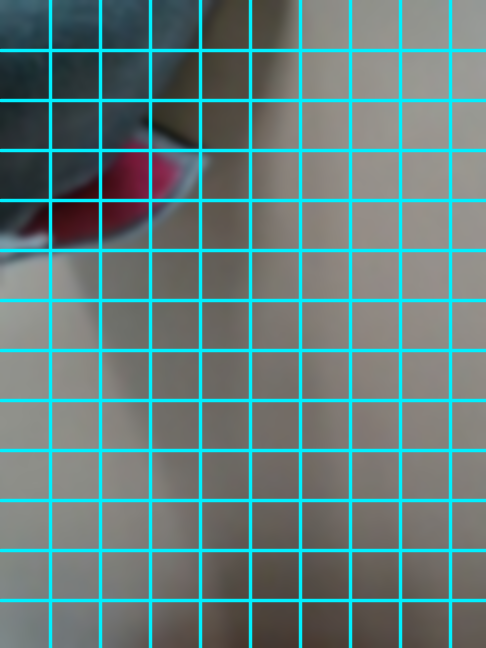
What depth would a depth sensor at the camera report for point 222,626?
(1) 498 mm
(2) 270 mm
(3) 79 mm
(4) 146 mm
2
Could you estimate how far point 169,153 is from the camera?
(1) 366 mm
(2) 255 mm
2
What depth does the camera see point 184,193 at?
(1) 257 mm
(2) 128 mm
1
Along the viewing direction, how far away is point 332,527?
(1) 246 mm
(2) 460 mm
1
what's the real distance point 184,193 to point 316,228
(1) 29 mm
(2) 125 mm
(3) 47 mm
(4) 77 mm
3
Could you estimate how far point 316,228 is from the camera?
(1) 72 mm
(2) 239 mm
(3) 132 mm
2
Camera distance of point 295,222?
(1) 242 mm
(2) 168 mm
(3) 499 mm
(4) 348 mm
1
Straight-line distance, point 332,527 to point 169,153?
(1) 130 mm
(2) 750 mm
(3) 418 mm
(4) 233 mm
1
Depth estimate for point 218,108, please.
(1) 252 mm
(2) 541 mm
1
